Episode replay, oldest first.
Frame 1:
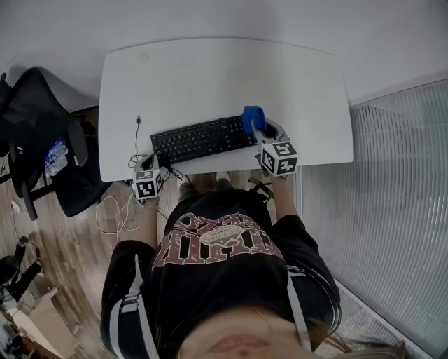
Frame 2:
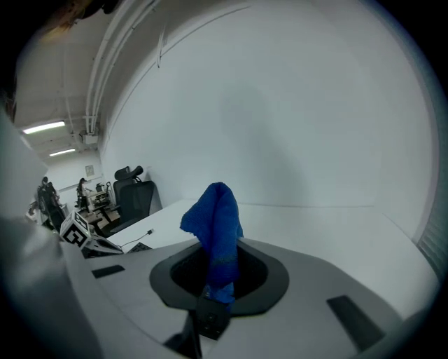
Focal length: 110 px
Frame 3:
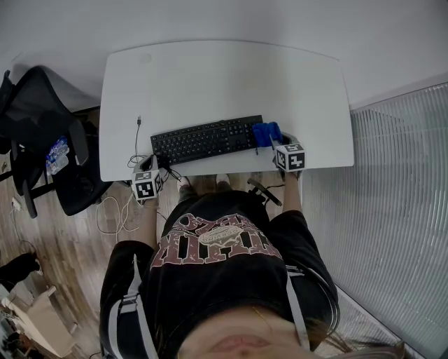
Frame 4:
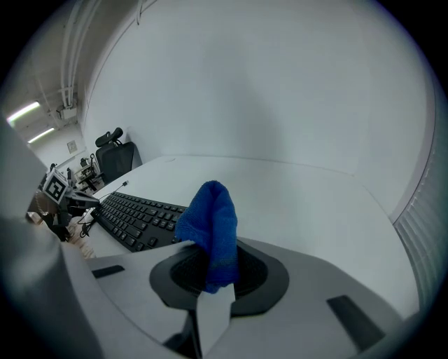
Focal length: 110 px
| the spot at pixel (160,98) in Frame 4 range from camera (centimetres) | 49.6 |
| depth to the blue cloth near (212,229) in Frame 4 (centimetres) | 9.5 |
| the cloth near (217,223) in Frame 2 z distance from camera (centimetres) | 9.7 |
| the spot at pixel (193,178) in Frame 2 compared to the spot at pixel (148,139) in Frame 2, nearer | spot at pixel (193,178) in Frame 2 |
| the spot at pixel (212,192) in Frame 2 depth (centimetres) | 11.1 |
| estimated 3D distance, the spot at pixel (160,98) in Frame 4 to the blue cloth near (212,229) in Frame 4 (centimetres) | 78.6 |
